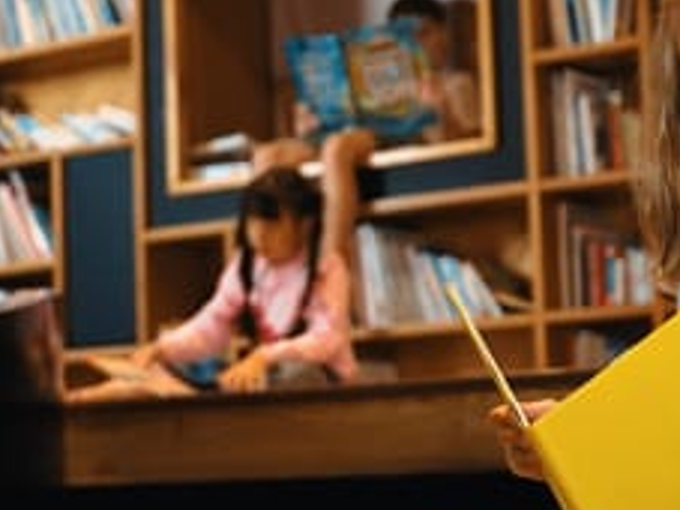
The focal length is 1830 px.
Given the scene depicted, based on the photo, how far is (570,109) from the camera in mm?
4377

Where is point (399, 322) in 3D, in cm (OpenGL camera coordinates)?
(15, -17, -462)

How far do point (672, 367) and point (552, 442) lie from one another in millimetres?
127

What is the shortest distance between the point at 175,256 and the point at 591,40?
139 centimetres

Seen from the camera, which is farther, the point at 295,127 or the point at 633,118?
the point at 295,127

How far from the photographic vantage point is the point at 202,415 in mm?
3026

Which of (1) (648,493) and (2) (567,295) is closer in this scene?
(1) (648,493)

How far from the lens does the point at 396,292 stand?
182 inches

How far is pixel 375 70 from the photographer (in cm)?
479

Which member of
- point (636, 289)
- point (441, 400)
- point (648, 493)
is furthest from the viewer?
point (636, 289)

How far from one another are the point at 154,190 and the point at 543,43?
124cm

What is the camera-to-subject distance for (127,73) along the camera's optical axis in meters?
5.49

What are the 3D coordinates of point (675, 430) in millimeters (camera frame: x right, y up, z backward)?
(293, -153, -1600)

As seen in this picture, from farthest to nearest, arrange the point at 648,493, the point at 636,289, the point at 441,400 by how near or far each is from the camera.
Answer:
the point at 636,289
the point at 441,400
the point at 648,493

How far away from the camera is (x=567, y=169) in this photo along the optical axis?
4388 millimetres

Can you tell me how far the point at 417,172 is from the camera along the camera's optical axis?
15.0 feet

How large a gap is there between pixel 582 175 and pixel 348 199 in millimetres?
607

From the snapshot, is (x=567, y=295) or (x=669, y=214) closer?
(x=669, y=214)

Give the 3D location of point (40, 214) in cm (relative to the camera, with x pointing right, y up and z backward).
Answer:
(-87, 12, -535)

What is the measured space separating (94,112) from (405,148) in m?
1.14

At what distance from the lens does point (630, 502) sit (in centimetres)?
160

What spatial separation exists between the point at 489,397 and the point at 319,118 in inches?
90.3

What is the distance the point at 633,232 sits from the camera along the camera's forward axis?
4454mm
